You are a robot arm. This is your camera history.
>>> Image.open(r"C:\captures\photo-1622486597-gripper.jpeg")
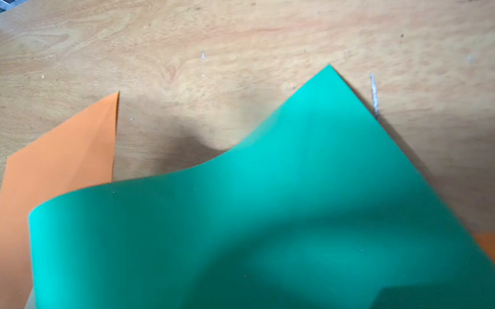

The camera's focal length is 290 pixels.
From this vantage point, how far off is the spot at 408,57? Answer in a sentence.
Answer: The image puts the spot at 408,57 at a depth of 11.0 centimetres.
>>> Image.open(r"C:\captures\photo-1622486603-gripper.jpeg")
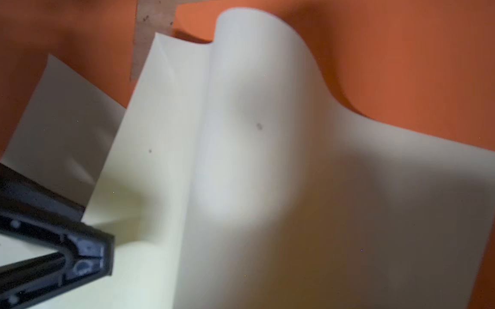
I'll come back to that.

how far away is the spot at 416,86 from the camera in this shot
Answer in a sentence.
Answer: From where the picture was taken, the spot at 416,86 is about 10.4 centimetres away.
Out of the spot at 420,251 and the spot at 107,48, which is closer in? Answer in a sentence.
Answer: Between the spot at 420,251 and the spot at 107,48, the one closer to the camera is the spot at 420,251.
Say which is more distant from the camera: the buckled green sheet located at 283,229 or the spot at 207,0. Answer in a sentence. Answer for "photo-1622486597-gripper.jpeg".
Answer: Seen from the camera, of the buckled green sheet located at 283,229 and the spot at 207,0 the further one is the spot at 207,0.
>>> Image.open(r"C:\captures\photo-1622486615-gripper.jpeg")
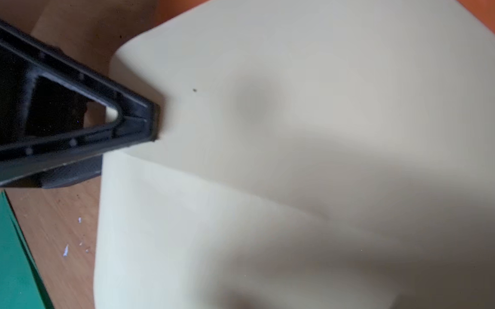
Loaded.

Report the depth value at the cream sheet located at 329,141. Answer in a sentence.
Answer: From where the picture was taken, the cream sheet located at 329,141 is about 11.8 centimetres away.
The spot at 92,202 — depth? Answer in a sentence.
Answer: The spot at 92,202 appears at a camera distance of 18.8 centimetres.
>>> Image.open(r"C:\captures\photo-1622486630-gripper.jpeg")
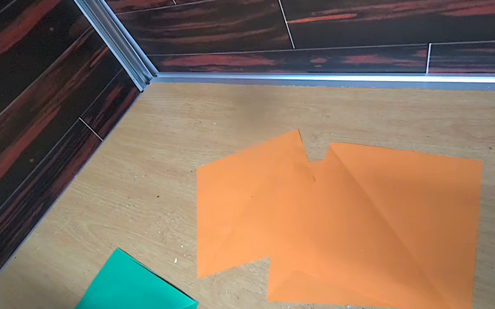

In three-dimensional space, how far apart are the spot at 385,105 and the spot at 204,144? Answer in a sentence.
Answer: The segment joining the spot at 385,105 and the spot at 204,144 has a length of 31.7 centimetres.
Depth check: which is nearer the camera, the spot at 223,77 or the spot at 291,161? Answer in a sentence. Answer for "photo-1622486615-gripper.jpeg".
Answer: Of the spot at 223,77 and the spot at 291,161, nearest the camera position is the spot at 291,161.
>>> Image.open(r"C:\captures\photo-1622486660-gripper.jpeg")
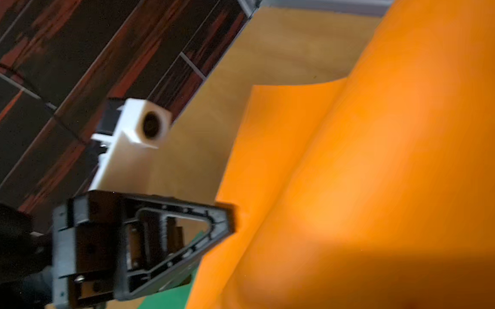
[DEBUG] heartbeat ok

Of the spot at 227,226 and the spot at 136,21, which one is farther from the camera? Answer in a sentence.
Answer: Out of the spot at 136,21 and the spot at 227,226, the one further from the camera is the spot at 136,21.
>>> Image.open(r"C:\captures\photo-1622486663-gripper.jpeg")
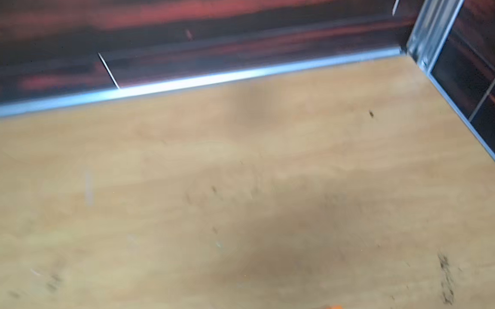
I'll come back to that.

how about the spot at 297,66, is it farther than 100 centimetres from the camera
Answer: no
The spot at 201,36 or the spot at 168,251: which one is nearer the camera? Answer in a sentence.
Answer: Between the spot at 168,251 and the spot at 201,36, the nearer to the camera turns out to be the spot at 168,251.
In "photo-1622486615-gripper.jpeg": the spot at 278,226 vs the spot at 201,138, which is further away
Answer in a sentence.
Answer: Seen from the camera, of the spot at 278,226 and the spot at 201,138 the further one is the spot at 201,138.
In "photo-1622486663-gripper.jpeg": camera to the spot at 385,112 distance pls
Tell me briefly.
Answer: The spot at 385,112 is at a depth of 38.3 centimetres.
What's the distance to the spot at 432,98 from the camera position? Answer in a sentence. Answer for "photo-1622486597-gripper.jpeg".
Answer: The estimated depth of the spot at 432,98 from the camera is 10.1 centimetres.
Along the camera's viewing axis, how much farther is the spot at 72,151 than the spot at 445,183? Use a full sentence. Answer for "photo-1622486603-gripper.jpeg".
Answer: The distance from the camera to the spot at 72,151 minus the distance to the spot at 445,183 comes out to 7.2 centimetres.
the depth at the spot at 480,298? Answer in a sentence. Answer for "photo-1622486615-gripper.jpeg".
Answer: In camera coordinates, the spot at 480,298 has a depth of 8.3 centimetres.
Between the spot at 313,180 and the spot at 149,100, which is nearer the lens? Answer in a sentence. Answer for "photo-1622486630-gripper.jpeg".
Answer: Comparing the spot at 149,100 and the spot at 313,180, the smaller distance from the camera belongs to the spot at 313,180.
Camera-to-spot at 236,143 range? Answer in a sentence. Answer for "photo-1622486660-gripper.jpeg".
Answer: The spot at 236,143 lies at roughly 21.1 centimetres from the camera.
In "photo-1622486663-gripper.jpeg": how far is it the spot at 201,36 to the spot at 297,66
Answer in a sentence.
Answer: The spot at 201,36 and the spot at 297,66 are 15.6 centimetres apart.
